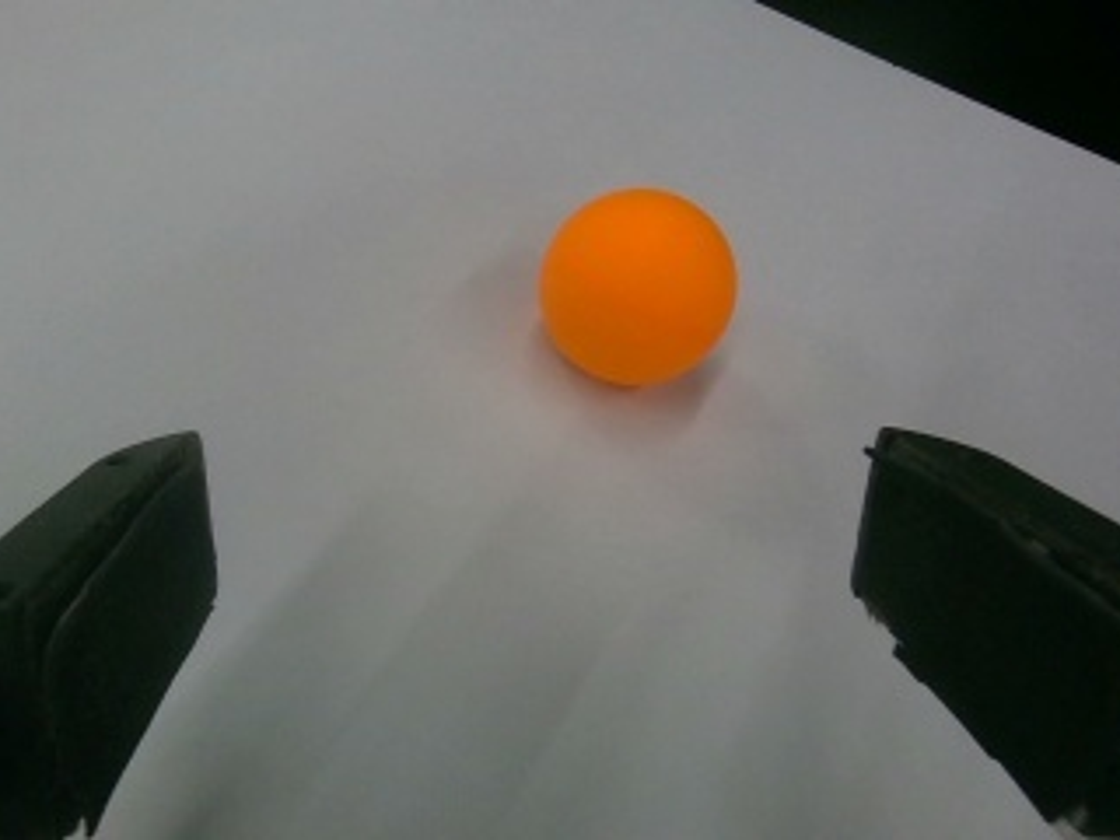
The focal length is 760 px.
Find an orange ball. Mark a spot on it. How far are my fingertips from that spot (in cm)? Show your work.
Where the fingertips would meet: at (523, 470), depth: about 11.4 cm
Orange ball: at (642, 267), depth: about 14.1 cm
Forward = object depth - fingertip depth = 14.1 - 11.4 = 2.7 cm
Right of the fingertips: about 2.4 cm
Down from the fingertips: about -3.6 cm
Distance = sqrt(forward^2 + right^2 + down^2) = sqrt(2.7^2 + 2.4^2 + (-3.6)^2) = 5.1 cm
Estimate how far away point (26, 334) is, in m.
0.151
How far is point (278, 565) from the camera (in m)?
0.131
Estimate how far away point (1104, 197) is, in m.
0.247
